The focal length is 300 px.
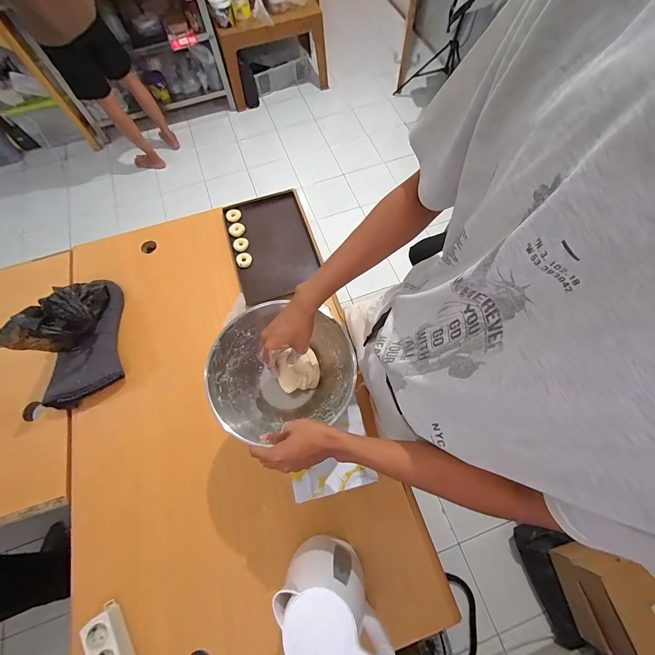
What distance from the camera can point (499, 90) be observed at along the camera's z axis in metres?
0.24

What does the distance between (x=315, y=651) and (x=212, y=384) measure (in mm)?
414

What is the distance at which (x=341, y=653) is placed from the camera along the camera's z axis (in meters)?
0.41

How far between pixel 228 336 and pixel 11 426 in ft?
2.14

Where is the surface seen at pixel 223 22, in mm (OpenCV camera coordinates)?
(-602, -1774, 1747)

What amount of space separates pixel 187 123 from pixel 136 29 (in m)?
0.47

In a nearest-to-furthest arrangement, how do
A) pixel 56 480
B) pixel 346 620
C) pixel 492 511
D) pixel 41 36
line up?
pixel 492 511 < pixel 346 620 < pixel 56 480 < pixel 41 36

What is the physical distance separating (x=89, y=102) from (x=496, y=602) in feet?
10.06

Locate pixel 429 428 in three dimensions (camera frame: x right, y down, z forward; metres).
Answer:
(0.135, 0.133, 0.396)

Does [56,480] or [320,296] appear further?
[56,480]

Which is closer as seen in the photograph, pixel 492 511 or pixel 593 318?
pixel 593 318

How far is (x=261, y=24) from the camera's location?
1.82 metres

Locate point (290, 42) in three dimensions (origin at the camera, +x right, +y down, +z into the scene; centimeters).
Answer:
(-25.2, -194.6, 204.8)

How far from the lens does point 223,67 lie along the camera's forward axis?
1.87 meters

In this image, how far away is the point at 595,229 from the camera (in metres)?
0.17

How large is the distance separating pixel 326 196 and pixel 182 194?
945 mm

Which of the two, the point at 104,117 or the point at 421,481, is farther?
the point at 104,117

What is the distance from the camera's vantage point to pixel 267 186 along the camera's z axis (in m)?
1.97

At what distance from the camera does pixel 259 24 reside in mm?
1824

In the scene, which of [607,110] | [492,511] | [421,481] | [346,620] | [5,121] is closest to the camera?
[607,110]

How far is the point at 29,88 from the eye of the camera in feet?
5.38

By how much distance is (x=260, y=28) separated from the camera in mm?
1841

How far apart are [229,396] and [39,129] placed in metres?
2.39
